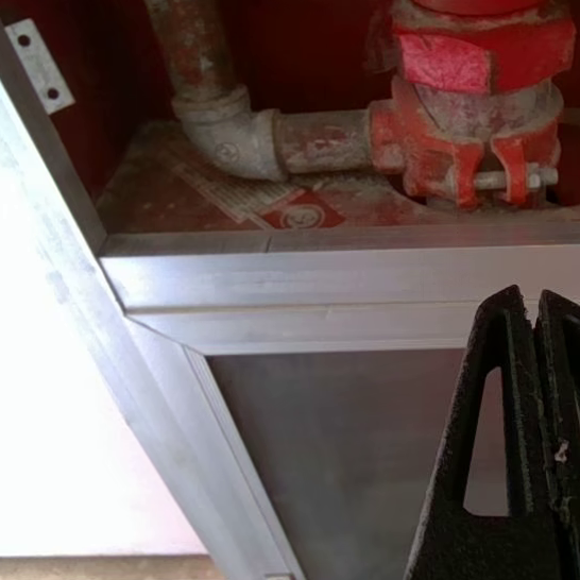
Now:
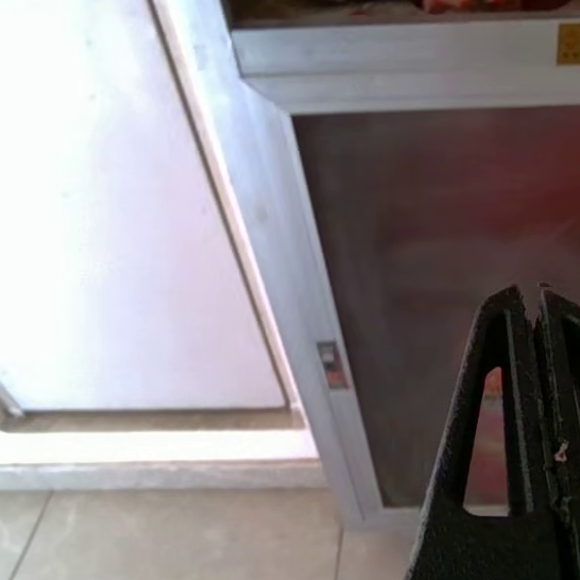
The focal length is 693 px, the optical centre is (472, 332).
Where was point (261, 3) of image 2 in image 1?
[167, 171]
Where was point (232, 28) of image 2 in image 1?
[100, 253]
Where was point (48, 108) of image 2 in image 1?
out of view
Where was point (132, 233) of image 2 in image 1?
[41, 389]
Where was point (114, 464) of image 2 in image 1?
out of view
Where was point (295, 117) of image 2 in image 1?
[212, 359]
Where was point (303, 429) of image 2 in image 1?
hidden
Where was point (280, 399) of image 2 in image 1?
hidden
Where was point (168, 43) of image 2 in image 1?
hidden
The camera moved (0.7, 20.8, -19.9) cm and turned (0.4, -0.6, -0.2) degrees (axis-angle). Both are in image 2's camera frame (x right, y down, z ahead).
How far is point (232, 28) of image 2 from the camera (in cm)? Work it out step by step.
Same point in image 1: (100, 253)
Lens distortion: small
Corrected for the turn = (100, 253) rotated by (-0.4, 0.6, 0.2) degrees = (110, 257)
Shift in y = 257 − 28 = 229 px
Pixels from centre = 257 − 332 = -75 px
Depth = (focal length × move down − pixels from centre × move ahead) ÷ shift = (693 × 20.8 − (-75) × (-19.9)) ÷ 229 = (14414.4 − 1492.5) ÷ 229 = 12921.9 ÷ 229 = 56.4 cm
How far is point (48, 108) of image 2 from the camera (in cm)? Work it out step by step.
Same point in image 1: out of view, so can't triangulate
Depth by eye ≈ 84.0 cm
